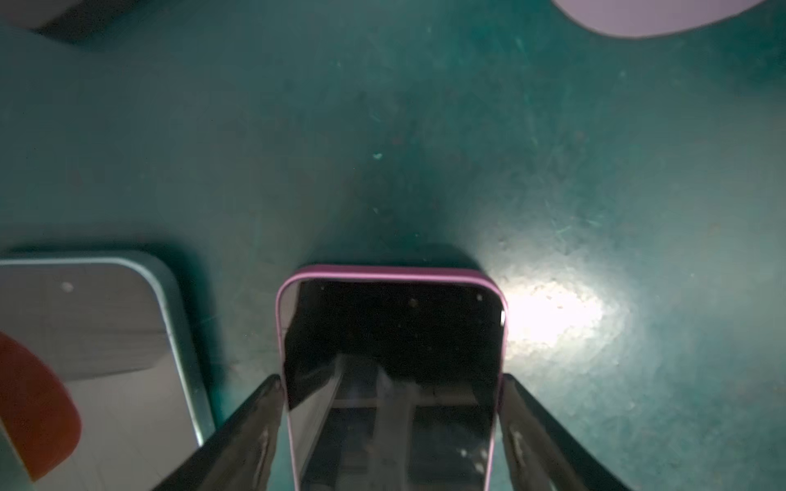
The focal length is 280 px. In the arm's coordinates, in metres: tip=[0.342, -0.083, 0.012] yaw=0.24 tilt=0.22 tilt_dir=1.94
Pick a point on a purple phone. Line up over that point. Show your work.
Purple phone: pixel (391, 338)
Going straight down, the gripper lands at: (385, 394)
Error right in the picture ≈ 0.002 m
Error up in the picture ≈ 0.021 m
Picture right, in the arm's axes = (cos(yaw), sin(yaw)) = (cos(0.24), sin(0.24)) = (0.971, 0.238)
Picture up, in the arm's axes = (-sin(yaw), cos(yaw)) = (-0.238, 0.971)
Move = error right · picture right + error up · picture up = 0.002 · (0.971, 0.238) + 0.021 · (-0.238, 0.971) = (-0.003, 0.021) m
Target = tip + move = (0.342, -0.083) + (-0.003, 0.021) = (0.339, -0.062) m
Distance to move = √((-0.003)² + 0.021²) = 0.021 m
Lined up before moving (within 0.02 m)? 0.021 ≥ 0.02, so no
